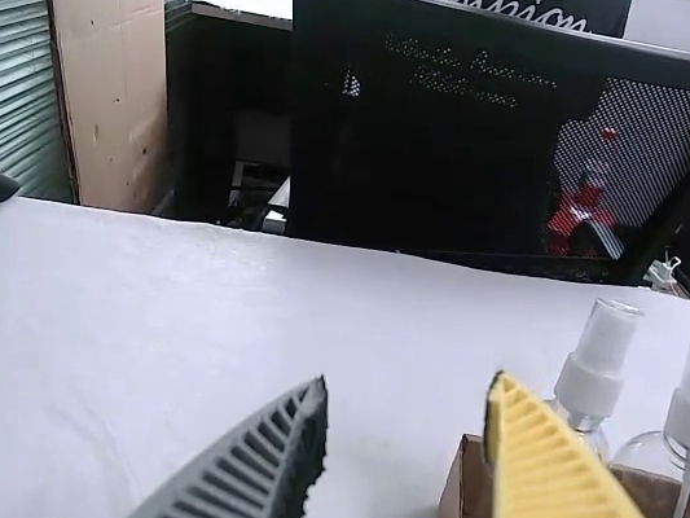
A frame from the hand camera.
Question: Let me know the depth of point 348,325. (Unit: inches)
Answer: It's 17.0 in away.

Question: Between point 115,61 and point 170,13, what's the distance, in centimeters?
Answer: They're about 29.4 cm apart.

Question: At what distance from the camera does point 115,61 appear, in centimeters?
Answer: It's 113.1 cm away.

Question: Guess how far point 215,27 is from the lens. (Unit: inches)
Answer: The camera is 63.2 in from point 215,27.

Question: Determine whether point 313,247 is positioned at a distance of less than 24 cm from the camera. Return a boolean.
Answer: false

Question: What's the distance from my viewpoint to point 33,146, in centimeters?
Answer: That's 93.1 cm.

